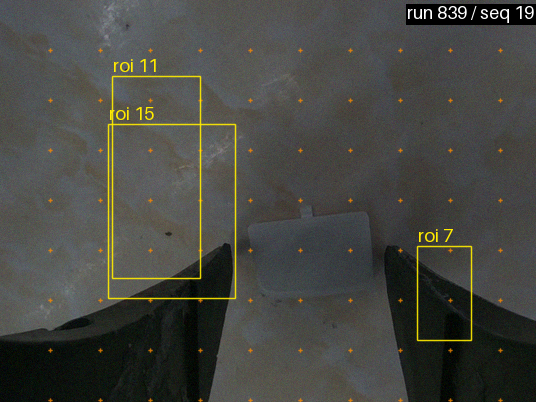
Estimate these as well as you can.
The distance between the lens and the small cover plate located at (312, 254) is 0.153 metres.
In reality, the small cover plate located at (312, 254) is 0.050 metres wide.
